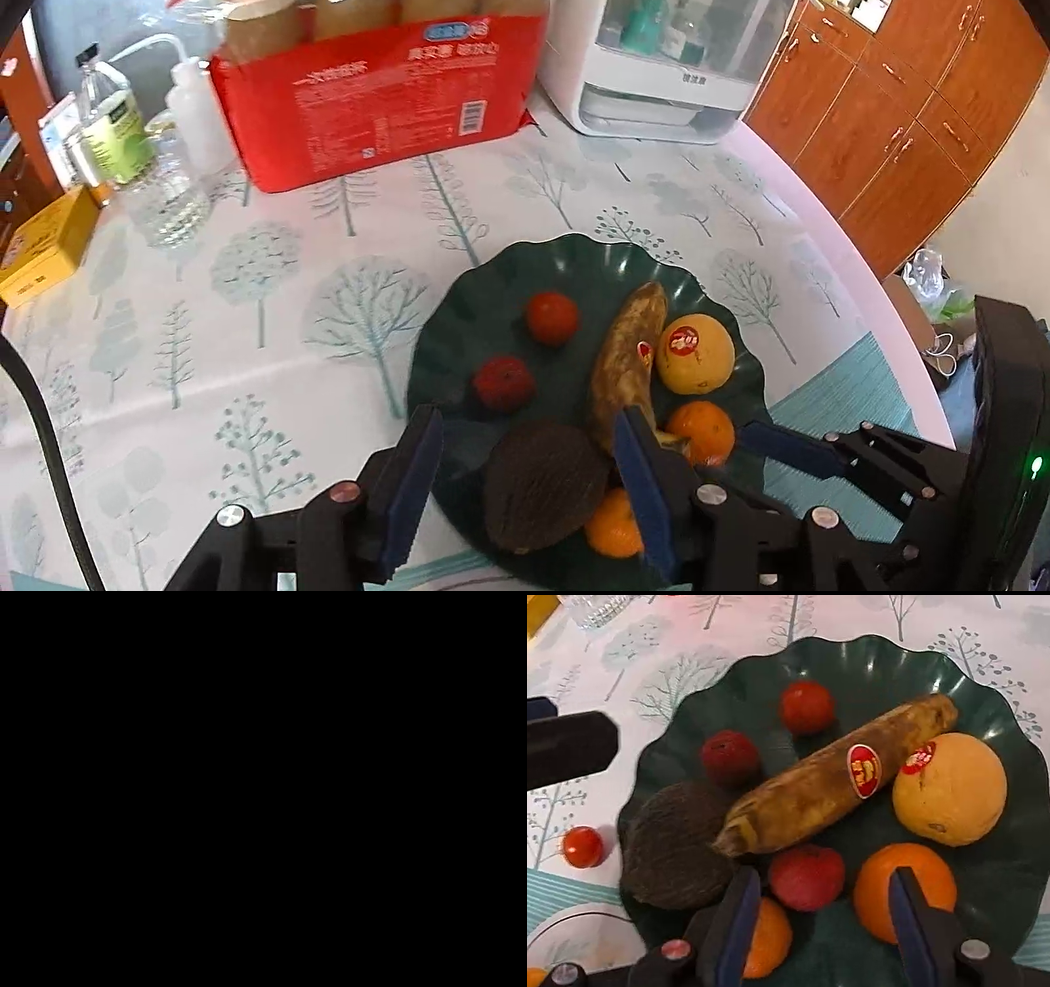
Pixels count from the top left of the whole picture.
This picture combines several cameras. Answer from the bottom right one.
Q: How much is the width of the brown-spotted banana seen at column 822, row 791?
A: 3.3 centimetres
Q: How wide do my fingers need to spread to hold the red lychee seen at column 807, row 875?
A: 3.5 centimetres
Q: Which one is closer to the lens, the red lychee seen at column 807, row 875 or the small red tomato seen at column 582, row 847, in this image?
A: The red lychee
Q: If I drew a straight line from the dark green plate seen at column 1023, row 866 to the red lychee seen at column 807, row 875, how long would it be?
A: 10.1 centimetres
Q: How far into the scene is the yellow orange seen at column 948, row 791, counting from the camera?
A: 15.9 centimetres
